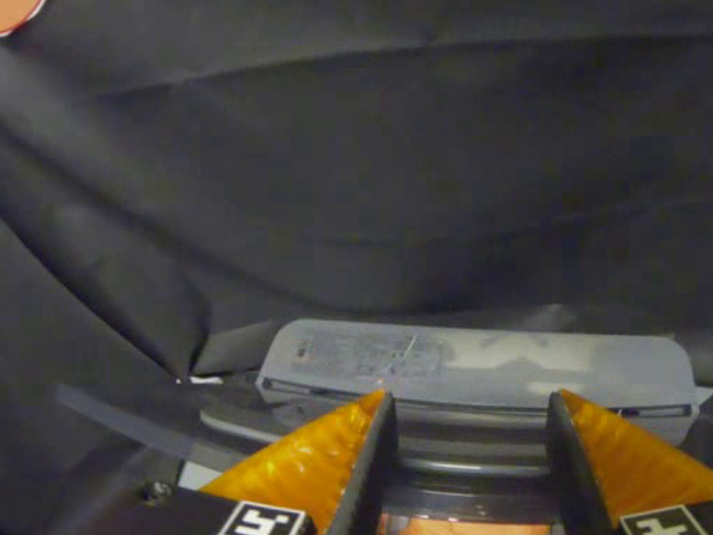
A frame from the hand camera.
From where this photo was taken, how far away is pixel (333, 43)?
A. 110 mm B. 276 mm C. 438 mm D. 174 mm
B
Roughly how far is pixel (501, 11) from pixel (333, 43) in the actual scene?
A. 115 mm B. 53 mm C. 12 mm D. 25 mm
A
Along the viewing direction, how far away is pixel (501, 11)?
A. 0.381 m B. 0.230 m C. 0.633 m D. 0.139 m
B
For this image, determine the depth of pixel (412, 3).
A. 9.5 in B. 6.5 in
A
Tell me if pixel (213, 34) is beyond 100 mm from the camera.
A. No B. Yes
B
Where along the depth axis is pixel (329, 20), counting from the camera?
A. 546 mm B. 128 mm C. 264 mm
C
